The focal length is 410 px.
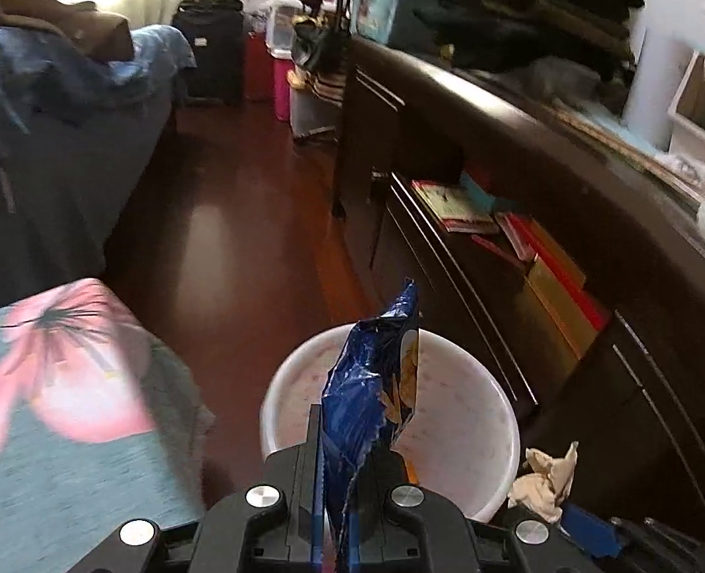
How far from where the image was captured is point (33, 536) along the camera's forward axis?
12.2cm

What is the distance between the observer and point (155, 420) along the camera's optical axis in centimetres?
20.1

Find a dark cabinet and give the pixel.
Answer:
[569,269]

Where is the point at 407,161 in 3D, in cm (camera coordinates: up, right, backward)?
(26.8, 11.9, -83.1)

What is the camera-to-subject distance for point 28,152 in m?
0.414

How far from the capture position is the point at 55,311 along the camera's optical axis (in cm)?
23.7

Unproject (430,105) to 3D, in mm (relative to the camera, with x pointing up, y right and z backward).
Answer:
(312, 137, -640)

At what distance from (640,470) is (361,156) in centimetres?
96.9

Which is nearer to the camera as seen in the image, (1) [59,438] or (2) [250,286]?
(1) [59,438]

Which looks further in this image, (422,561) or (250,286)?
(250,286)

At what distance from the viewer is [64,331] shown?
0.226 metres

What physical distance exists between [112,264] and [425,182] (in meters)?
0.898

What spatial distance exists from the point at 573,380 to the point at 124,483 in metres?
0.400

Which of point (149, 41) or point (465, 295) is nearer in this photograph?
point (465, 295)

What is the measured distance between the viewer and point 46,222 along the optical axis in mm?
525

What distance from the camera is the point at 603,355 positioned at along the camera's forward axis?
32.5cm

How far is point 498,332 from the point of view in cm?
51.1

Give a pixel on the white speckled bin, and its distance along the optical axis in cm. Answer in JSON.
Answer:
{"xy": [477, 388], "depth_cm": 36.9}

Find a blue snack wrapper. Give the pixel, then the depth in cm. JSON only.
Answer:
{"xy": [371, 388], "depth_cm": 9.0}

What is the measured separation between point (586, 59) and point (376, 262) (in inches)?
25.89
